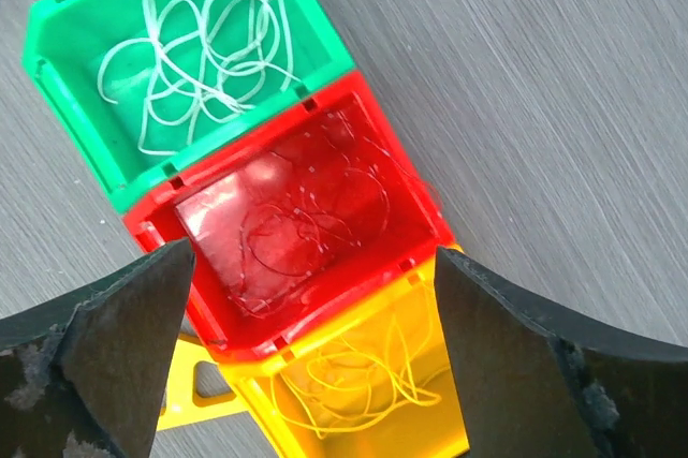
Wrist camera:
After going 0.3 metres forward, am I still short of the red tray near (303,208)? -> no
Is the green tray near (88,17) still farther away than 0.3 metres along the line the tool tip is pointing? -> no
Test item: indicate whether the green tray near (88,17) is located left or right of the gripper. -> Left, I think.
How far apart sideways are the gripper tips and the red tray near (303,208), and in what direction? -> It's 0.010 metres to the left.
